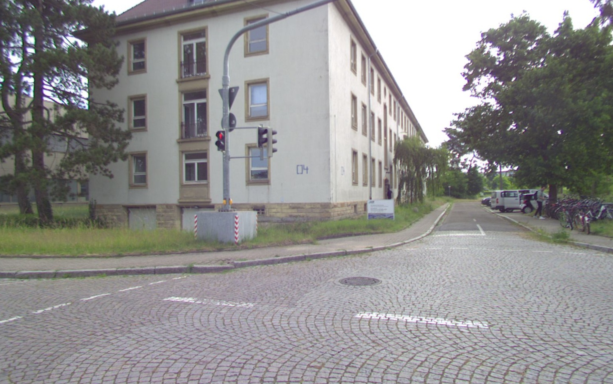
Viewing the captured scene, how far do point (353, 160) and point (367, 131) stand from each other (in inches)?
177

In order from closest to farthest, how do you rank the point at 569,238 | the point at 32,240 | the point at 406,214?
the point at 32,240, the point at 569,238, the point at 406,214

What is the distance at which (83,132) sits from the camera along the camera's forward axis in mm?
21961

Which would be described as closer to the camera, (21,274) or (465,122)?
(21,274)

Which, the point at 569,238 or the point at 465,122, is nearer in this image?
the point at 569,238

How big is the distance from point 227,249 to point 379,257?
4.11m

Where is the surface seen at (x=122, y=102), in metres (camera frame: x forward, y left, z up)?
(25.64, 11.71, 5.54)

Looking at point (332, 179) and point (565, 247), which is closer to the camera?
point (565, 247)

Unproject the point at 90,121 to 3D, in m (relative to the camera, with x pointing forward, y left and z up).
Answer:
(19.71, 10.58, 3.38)

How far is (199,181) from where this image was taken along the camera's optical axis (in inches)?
1037

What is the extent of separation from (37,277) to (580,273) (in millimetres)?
10856

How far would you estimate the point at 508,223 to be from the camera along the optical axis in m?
21.6

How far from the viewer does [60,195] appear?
763 inches

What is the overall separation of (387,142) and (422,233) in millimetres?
23079

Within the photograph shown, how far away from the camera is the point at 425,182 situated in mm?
37358

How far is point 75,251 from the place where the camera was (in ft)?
35.3

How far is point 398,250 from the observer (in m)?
11.6

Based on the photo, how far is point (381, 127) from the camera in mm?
35605

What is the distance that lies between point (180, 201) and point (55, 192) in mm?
6477

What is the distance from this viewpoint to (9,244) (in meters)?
11.0

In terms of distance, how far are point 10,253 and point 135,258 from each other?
343 centimetres

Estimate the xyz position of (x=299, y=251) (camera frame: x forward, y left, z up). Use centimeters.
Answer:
(1096, 20, -157)

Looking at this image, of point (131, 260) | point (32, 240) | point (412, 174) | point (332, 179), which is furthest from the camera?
point (412, 174)
